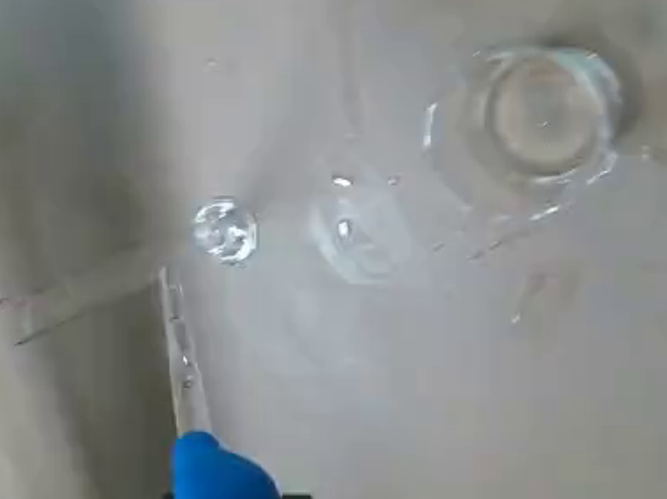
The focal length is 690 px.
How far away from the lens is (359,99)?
52.2 centimetres

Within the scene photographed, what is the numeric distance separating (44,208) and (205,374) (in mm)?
244

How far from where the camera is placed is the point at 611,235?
472 mm

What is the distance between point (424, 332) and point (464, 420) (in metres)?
0.079

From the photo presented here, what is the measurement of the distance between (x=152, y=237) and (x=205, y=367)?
13.6 centimetres

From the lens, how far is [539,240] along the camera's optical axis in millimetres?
493

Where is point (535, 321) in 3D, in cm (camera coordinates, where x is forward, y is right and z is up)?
(50.8, 14.6, -5.3)

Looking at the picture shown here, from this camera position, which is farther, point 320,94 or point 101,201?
point 101,201

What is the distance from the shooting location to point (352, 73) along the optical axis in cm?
51.8

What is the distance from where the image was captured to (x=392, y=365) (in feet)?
1.857

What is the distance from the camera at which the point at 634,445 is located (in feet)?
1.639

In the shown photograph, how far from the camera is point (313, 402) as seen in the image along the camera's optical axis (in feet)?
1.999

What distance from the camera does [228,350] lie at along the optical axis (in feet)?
2.087

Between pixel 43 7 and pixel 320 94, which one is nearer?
pixel 320 94

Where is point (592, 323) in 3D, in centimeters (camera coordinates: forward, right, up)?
(49.2, 18.0, -5.3)

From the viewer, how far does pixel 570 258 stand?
1.595 feet

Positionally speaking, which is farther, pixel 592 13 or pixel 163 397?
pixel 163 397

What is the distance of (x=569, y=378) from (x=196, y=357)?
1.110 feet

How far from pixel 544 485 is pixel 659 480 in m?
0.081

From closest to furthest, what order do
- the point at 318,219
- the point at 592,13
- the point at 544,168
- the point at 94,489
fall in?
the point at 592,13 < the point at 544,168 < the point at 318,219 < the point at 94,489

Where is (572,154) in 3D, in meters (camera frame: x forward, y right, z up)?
(0.467, 0.156, 0.062)

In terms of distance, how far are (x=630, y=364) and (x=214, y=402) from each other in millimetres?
374

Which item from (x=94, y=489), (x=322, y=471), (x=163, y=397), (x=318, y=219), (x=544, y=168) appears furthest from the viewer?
(x=94, y=489)
